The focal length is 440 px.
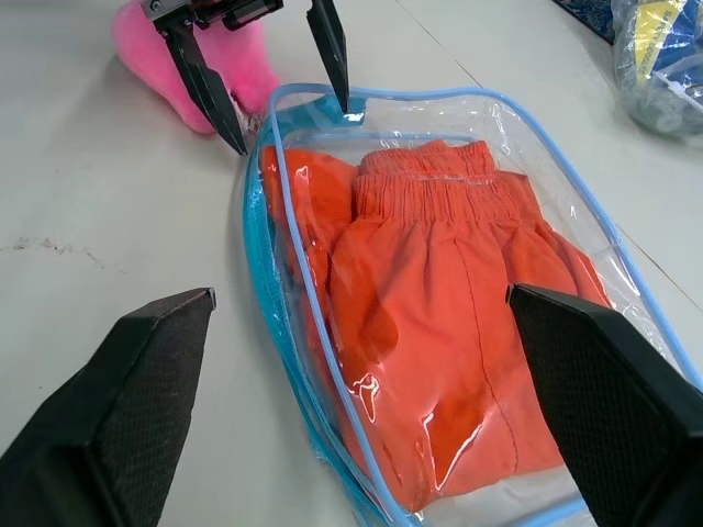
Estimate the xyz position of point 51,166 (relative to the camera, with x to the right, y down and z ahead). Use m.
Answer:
(-0.156, -0.051, 0.226)

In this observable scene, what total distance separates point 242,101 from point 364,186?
10.5 centimetres

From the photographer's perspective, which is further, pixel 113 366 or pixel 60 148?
pixel 60 148

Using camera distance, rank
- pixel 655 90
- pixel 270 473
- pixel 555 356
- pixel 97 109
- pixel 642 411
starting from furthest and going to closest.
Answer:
pixel 655 90, pixel 97 109, pixel 270 473, pixel 555 356, pixel 642 411

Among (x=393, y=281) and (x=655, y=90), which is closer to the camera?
(x=393, y=281)

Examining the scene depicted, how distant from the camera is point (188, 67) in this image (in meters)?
0.221

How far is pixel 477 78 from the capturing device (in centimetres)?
42.8

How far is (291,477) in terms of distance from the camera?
18.0cm

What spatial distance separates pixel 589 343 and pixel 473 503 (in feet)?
0.497

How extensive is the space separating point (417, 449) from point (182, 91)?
22.3cm

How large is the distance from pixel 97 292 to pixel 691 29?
0.634 meters

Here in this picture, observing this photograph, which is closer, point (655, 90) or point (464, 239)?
point (464, 239)

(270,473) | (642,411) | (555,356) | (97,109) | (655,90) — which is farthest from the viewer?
(655,90)

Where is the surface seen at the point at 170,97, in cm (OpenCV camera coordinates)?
(-10.1, -9.6, 24.9)

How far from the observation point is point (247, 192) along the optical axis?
22.6cm

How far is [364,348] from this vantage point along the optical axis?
0.181 meters

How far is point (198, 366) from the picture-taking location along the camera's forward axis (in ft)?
0.307

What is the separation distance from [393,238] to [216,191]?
0.340 ft

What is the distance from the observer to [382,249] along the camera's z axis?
0.216m

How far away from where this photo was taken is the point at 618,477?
64 millimetres

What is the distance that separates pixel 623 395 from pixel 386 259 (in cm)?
15.2

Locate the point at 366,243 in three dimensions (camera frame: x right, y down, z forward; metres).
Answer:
(0.010, -0.010, 0.216)

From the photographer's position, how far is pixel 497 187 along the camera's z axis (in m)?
0.272
